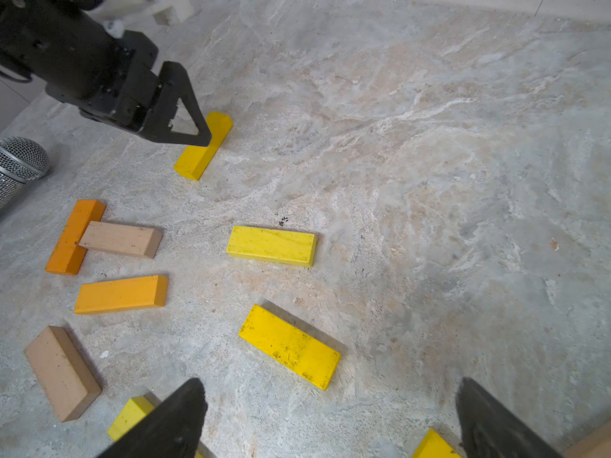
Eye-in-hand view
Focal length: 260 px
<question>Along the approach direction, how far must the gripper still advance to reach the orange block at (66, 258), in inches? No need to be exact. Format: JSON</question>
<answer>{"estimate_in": 8}</answer>
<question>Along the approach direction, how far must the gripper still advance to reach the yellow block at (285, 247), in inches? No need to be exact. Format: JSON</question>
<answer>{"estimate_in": 7}</answer>
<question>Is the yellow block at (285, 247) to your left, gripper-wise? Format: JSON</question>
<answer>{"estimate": true}</answer>
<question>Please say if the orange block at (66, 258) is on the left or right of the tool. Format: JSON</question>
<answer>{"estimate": "left"}</answer>
